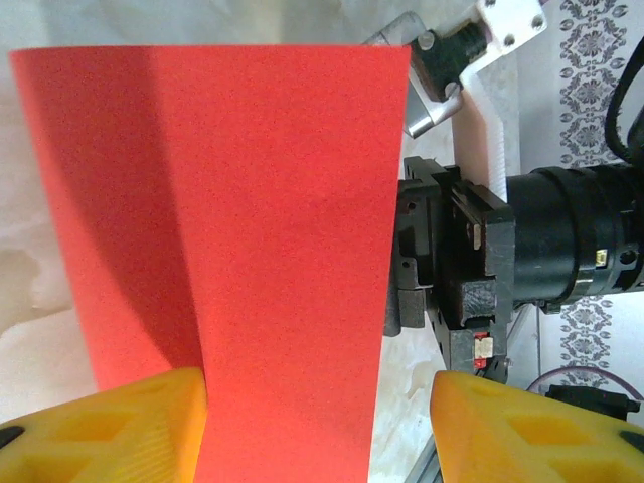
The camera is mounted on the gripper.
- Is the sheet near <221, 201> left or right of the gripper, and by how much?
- left 1.9 centimeters
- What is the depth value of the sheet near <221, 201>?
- 7.9 centimeters
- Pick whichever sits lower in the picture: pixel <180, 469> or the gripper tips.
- pixel <180, 469>
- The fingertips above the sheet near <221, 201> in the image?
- no
